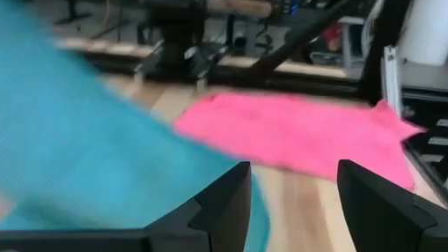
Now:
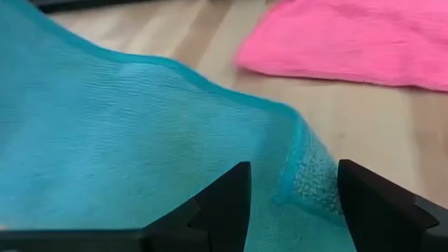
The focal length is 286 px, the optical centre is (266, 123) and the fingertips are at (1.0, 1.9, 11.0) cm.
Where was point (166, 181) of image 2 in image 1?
[142, 197]
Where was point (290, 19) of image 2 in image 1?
[210, 113]
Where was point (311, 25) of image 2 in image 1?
[224, 120]
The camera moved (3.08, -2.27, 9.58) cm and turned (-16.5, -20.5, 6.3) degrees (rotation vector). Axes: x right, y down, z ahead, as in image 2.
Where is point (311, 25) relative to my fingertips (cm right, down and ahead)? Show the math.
Match in image 1: (224, 120)
Lens distortion: small, but the point shifts too little to triangulate reliably
Depth by eye ≈ 27.2 cm
Right of the camera = (x − centre x) × depth / focal length = (311 − 266) × 27.2 / 286 = 4.3 cm
Down from the camera = (y − centre y) × depth / focal length = (25 − 123) × 27.2 / 286 = -9.3 cm
From the fingertips = (right, down, depth) − fingertips = (4.3, -9.3, 27.2) − (1.0, 1.9, 11.0) = (3.3, -11.2, 16.2) cm
Is that point where the fingertips would close? no
